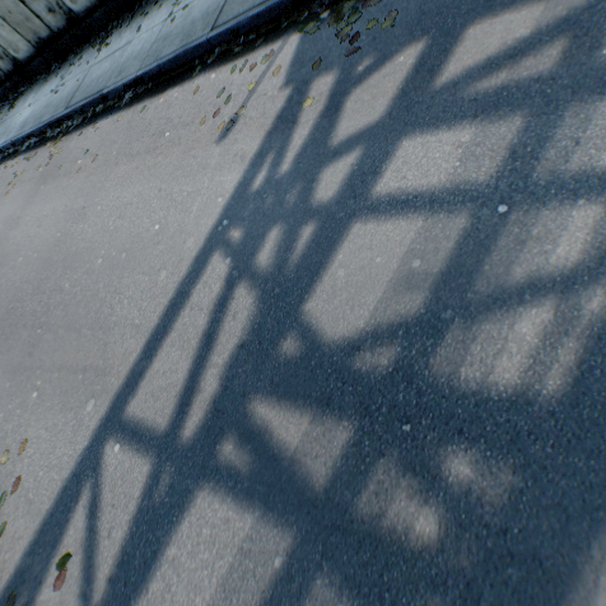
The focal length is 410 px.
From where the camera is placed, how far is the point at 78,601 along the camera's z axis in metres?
2.86

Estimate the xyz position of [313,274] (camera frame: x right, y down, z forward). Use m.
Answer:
(0.07, -0.22, 3.02)

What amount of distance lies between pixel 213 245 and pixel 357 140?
62.9 inches

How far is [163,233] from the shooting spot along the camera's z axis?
4410mm

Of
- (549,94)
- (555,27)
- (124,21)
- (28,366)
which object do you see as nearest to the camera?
(549,94)

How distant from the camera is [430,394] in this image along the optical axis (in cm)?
224

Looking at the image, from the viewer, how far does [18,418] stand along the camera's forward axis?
4.36 metres

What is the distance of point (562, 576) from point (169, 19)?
29.6 ft

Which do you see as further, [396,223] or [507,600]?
[396,223]

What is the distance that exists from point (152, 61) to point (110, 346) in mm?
5316

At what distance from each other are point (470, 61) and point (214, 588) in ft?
13.1

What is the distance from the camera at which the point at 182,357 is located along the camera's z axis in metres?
3.38

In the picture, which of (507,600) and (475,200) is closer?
(507,600)

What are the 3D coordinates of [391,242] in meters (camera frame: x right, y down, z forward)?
(0.59, -0.41, 2.79)

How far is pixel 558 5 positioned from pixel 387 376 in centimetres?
286

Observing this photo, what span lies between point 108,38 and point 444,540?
11.7m

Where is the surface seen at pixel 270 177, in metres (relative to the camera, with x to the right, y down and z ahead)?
(-0.32, -1.20, 3.81)

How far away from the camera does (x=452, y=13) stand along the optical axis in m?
3.46

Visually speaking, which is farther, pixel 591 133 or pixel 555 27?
pixel 555 27

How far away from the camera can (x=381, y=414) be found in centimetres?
233

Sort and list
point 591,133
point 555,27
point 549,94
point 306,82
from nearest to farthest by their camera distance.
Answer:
point 591,133
point 549,94
point 555,27
point 306,82

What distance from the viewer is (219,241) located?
3.80 m

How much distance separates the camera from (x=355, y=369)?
2.53 metres
